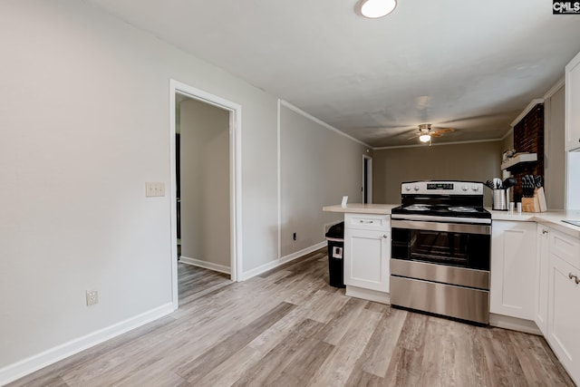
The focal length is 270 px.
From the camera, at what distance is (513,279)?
2086 mm

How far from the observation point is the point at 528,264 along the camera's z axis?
203cm

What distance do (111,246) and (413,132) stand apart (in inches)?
241

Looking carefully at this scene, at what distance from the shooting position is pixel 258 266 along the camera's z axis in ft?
11.4

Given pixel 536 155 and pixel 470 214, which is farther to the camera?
pixel 536 155

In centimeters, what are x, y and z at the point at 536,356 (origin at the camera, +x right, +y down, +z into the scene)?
(166, 110, 179)

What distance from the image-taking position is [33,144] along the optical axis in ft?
5.39

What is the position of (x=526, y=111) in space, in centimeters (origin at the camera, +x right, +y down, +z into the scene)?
(373, -129, 421)

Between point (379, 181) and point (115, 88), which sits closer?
point (115, 88)

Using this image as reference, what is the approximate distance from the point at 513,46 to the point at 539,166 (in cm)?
217

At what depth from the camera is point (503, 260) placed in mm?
2115

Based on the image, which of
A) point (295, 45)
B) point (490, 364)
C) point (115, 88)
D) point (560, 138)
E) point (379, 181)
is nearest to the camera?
point (490, 364)

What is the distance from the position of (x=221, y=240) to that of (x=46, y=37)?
103 inches

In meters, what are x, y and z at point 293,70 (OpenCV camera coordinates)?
(0.03, -1.35, 2.91)

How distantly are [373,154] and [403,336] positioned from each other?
696 centimetres

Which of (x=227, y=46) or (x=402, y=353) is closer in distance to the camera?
(x=402, y=353)

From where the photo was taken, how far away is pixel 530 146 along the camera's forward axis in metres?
4.01

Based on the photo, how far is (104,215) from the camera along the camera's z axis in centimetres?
196

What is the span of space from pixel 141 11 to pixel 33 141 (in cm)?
117

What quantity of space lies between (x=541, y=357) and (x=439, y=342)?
608mm

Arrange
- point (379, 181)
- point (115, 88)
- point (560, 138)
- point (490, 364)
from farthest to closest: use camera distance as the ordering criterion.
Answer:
point (379, 181) → point (560, 138) → point (115, 88) → point (490, 364)

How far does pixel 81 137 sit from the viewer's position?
6.04ft

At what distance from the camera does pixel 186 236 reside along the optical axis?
4.02 m
